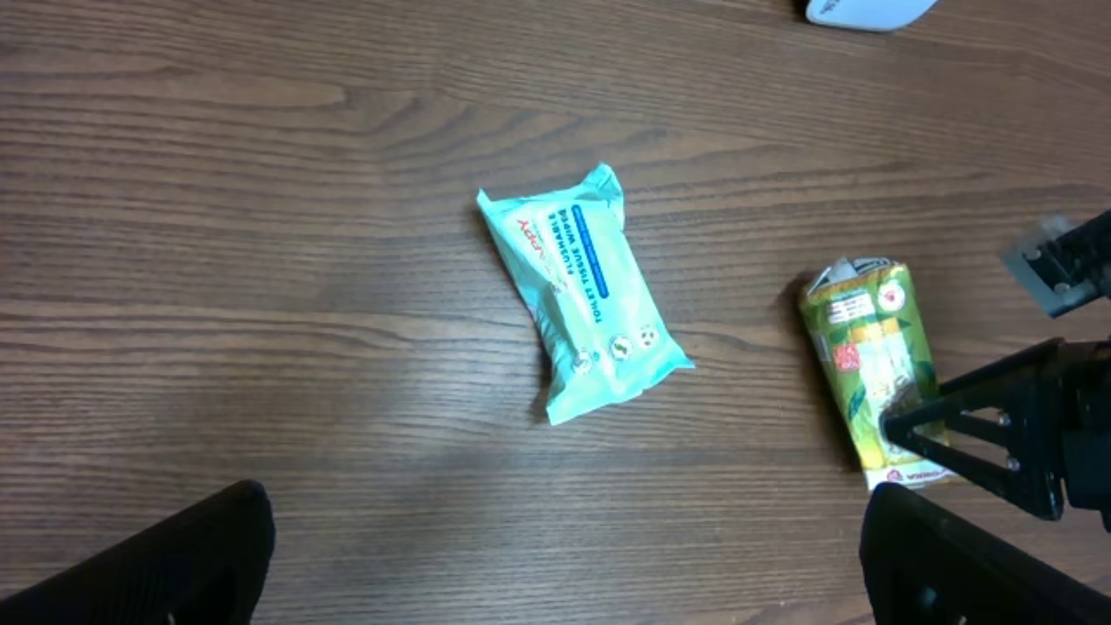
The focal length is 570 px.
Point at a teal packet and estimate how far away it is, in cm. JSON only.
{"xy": [558, 228], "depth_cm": 28.6}
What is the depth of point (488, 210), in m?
0.285
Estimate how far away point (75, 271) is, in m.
0.261
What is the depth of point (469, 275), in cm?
30.5
